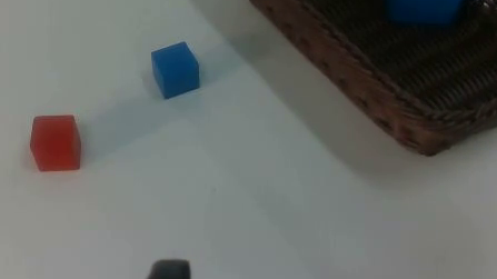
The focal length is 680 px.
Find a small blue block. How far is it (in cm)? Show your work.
Location: (176, 67)
Endpoints: (168, 47), (184, 92)
Size in pixels = sqrt((184 - 168)^2 + (92 - 47)^2) = 48 px
True size: about 3.7 cm
Depth = focal length * true size / size in pixels = 680 * 3.7 / 48 = 52.4 cm
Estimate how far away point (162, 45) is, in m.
0.567
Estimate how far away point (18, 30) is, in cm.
58.3
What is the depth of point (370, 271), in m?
0.429
